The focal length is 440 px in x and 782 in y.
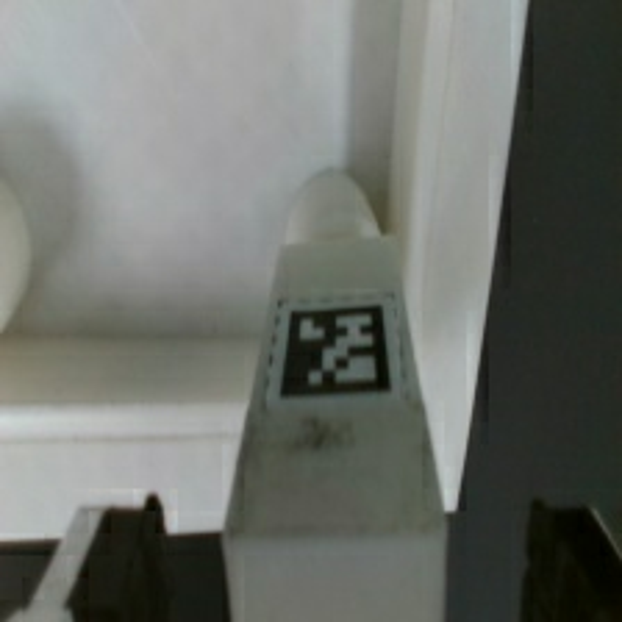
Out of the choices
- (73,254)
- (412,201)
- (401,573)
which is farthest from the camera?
(73,254)

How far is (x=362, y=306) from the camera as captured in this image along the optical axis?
3.69 inches

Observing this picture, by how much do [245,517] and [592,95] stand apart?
0.153 metres

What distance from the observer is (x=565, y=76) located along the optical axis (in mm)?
151

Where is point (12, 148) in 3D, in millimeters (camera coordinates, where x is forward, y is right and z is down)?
(139, -96, -28)

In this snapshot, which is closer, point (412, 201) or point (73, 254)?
point (412, 201)

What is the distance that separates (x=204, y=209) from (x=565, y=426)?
155mm

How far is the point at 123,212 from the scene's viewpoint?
147mm

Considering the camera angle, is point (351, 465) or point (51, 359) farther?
point (51, 359)

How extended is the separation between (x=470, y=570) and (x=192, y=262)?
14.4 cm

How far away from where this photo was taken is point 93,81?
13.7 cm

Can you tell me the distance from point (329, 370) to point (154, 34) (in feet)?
0.305

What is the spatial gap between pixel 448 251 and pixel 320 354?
6.4 centimetres

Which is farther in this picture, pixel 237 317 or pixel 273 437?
pixel 237 317

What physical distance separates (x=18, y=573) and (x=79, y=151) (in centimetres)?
10.5

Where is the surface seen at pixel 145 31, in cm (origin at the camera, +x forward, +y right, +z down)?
(13.5, -5.2, -4.7)

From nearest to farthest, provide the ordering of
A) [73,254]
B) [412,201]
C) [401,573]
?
[401,573]
[412,201]
[73,254]

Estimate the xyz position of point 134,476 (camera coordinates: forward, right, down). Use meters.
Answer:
(0.139, -0.057, 0.030)

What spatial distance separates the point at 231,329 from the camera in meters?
0.160

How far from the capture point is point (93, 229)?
147 mm

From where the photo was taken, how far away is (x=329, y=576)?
0.059m

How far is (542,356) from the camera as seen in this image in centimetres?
17.6

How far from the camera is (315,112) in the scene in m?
0.145
